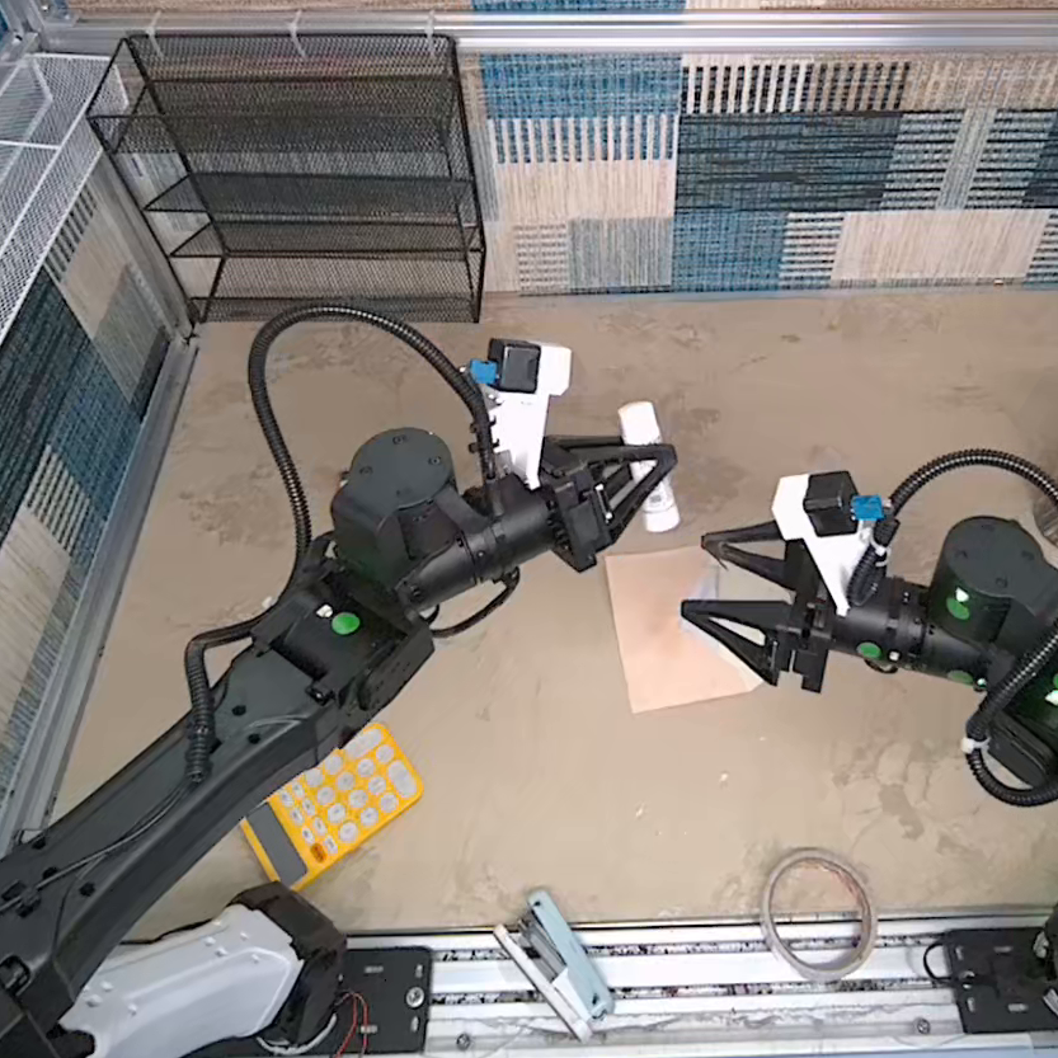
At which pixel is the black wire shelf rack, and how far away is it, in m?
(286, 170), 1.117 m
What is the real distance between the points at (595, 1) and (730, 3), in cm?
13.6
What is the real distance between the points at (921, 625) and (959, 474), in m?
0.106
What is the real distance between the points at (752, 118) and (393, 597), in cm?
72.3
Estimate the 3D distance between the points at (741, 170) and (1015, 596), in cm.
69.7
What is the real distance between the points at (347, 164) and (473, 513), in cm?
70.5
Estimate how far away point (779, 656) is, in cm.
62.2
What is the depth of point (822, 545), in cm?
59.8
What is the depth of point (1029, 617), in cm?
54.3
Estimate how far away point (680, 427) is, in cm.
110.3
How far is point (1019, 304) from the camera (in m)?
1.230
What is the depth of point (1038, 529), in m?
1.012
